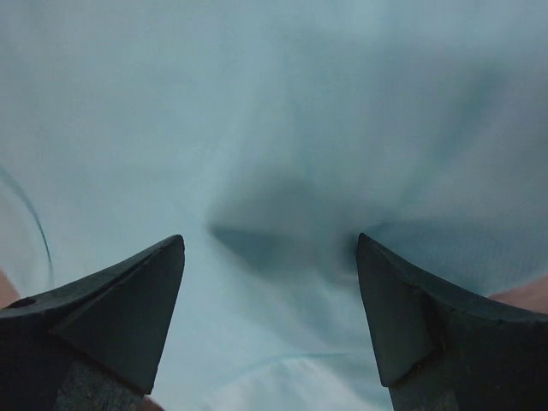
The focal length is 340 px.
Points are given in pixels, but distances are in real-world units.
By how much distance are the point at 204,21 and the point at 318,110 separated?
0.186 ft

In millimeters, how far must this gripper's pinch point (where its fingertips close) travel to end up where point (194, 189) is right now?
47

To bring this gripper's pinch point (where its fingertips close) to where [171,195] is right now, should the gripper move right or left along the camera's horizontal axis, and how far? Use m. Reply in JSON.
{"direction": "left", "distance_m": 0.050}

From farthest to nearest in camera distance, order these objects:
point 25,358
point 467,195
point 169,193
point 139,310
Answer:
point 169,193 > point 467,195 > point 139,310 > point 25,358

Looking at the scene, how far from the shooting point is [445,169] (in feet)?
0.42

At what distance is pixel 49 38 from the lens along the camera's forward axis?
6.01 inches

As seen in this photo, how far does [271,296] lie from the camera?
17.8cm

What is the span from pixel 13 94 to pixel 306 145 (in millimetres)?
156

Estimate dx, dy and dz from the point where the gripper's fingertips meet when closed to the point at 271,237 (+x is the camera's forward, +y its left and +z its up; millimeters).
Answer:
(13, -1, 2)

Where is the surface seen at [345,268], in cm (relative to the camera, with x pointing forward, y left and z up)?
(15.7, -3.0, -3.0)

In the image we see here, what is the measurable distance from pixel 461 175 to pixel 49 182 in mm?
212

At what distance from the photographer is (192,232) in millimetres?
175

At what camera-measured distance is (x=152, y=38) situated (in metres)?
0.14

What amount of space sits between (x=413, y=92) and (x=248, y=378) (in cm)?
18.9

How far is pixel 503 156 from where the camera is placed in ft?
0.39

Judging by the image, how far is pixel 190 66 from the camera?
139 mm

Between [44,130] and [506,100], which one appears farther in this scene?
[44,130]

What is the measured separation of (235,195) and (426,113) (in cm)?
8.8

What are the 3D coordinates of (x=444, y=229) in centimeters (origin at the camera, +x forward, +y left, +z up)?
(13.6, -6.7, -1.0)

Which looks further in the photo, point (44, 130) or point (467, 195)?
point (44, 130)

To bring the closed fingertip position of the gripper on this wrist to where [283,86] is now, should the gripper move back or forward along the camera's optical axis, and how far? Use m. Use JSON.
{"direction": "back", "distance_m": 0.018}

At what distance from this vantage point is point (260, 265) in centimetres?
17.1

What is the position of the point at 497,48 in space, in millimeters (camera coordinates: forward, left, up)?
(107, -70, 50)

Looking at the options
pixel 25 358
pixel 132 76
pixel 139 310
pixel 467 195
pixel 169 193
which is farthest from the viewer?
pixel 169 193

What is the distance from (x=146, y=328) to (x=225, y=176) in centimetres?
7.3

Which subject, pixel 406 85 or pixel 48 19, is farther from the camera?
pixel 48 19

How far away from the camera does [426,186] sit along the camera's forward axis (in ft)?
0.43
